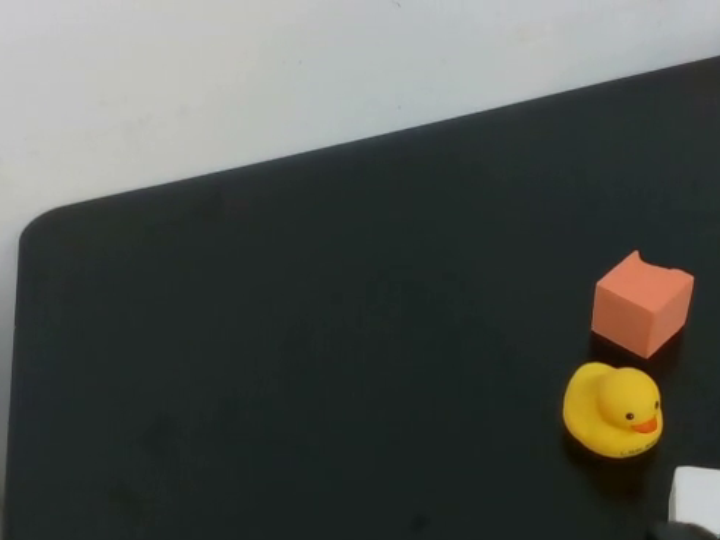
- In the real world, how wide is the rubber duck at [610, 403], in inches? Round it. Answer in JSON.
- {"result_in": 2}
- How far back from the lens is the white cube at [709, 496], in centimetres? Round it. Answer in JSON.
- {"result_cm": 40}
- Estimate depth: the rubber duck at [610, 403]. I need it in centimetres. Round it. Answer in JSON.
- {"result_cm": 43}
